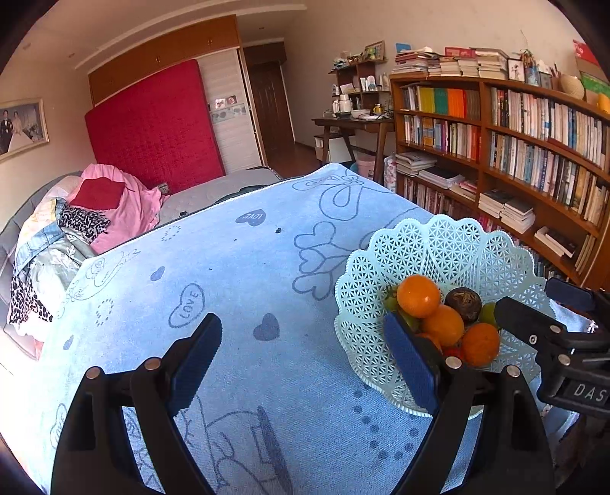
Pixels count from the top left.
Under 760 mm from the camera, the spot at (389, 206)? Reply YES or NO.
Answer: YES.
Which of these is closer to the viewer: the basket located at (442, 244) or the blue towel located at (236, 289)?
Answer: basket
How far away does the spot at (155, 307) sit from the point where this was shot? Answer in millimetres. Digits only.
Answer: 293
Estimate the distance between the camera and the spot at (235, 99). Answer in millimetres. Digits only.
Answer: 2739
